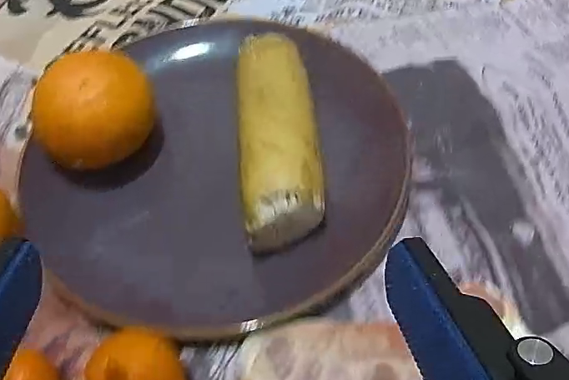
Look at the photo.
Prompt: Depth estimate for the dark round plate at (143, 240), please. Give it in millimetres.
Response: About 233 millimetres

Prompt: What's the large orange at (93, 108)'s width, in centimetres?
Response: About 6.2 centimetres

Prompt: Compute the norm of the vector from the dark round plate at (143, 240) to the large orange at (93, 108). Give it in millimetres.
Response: About 66 millimetres

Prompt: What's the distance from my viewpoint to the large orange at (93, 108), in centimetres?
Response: About 23.7 centimetres

